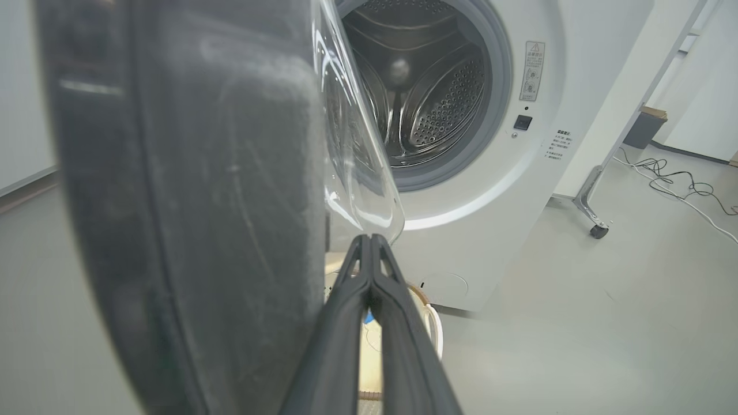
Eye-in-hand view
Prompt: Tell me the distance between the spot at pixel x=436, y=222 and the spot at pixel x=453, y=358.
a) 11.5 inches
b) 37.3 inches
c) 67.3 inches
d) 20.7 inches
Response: a

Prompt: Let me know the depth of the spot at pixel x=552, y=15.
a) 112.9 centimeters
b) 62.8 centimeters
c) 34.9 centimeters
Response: c

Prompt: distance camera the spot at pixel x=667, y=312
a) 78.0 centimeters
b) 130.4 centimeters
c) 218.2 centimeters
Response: a

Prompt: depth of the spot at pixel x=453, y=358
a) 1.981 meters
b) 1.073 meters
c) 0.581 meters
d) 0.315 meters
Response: c

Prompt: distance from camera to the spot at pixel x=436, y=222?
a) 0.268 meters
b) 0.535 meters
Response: b

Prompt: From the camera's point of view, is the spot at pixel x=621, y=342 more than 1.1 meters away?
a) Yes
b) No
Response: b

